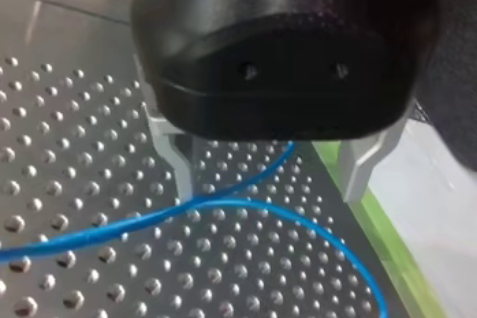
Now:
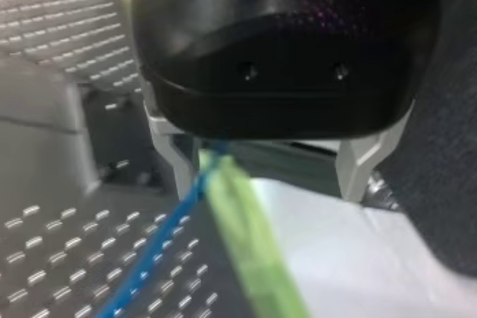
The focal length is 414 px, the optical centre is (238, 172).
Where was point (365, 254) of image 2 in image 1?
[399, 150]
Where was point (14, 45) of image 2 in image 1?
out of view
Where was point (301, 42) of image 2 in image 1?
on the gripper
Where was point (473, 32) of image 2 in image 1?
out of view
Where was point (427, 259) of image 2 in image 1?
[448, 161]
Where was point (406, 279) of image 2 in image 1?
[430, 172]
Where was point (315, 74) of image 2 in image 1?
on the gripper
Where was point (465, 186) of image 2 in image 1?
out of view
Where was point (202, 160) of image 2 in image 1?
hidden
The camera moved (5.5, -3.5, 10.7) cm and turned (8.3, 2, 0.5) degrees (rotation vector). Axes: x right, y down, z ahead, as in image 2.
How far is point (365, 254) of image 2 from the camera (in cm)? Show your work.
Same point in image 1: (399, 150)
Lens distortion: small
Without the rotation = (399, 150) rotated by (-8.3, -2, -0.5) degrees = (383, 209)
Shift in y = 209 - 254 = -45 px
Pixels from centre = 209 - 172 = 37 px
Depth = (focal length · move down - pixels from centre · move ahead) / shift = (414 · (-3.5) - 37 · 10.7) / (-45) = (-1449 - 395.9) / (-45) = -1844.9 / (-45) = 41.0 cm
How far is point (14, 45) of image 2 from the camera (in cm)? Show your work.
Same point in image 1: out of view, so can't triangulate
Estimated depth ≈ 30.8 cm
